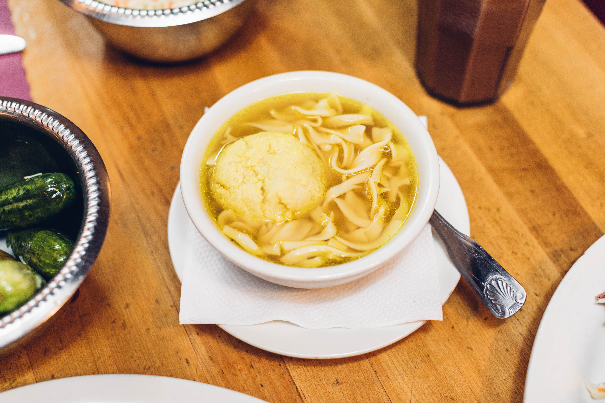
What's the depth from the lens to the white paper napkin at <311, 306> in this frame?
Around 29.3 cm.
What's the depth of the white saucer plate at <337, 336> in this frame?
Around 28.5 cm.
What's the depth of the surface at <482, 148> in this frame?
Around 37.7 cm.
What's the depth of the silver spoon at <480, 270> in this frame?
Around 29.4 cm.
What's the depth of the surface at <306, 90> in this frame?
Around 33.5 cm.
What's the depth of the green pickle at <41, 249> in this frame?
Around 27.6 cm.
